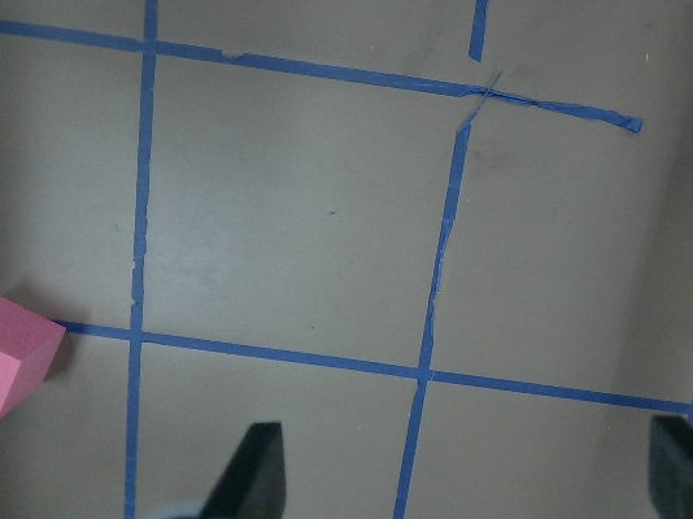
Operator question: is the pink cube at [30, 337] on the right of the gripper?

No.

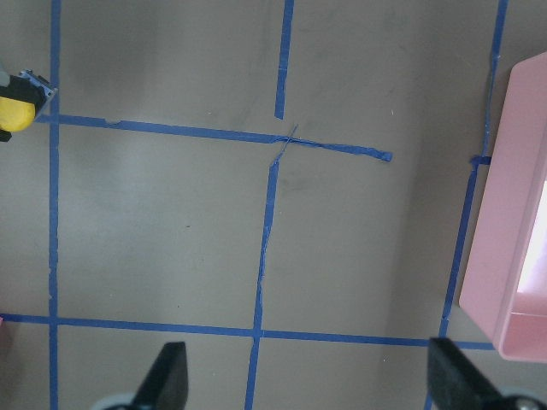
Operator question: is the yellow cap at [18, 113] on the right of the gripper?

No.

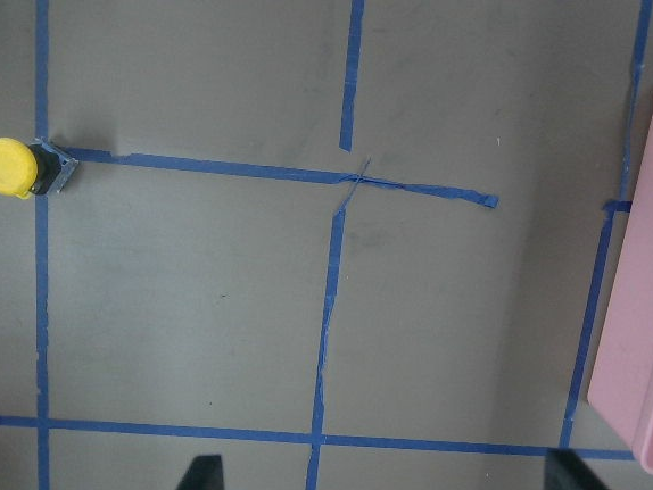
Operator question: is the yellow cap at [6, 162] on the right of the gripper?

No.

